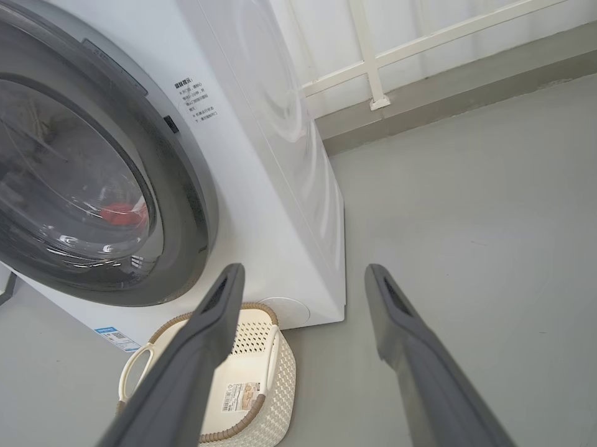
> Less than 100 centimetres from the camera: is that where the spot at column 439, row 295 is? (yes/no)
yes
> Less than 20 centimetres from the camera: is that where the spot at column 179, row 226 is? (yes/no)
no
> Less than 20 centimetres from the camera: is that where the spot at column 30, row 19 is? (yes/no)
no
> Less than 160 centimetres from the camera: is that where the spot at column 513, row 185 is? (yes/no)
yes
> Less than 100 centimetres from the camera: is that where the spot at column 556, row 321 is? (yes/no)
yes
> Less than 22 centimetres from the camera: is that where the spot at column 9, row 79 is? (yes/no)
no
